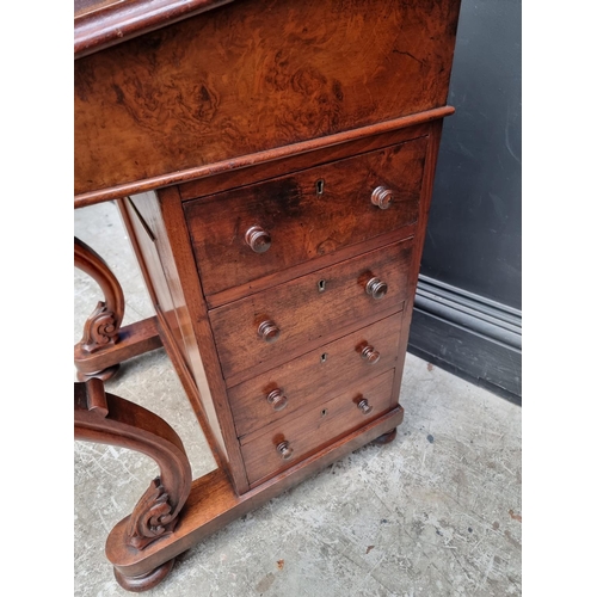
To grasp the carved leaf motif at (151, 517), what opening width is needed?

About 59 mm.

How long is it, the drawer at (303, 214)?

About 267 mm.

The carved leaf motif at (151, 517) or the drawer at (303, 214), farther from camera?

The carved leaf motif.

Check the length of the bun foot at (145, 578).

About 82 mm.

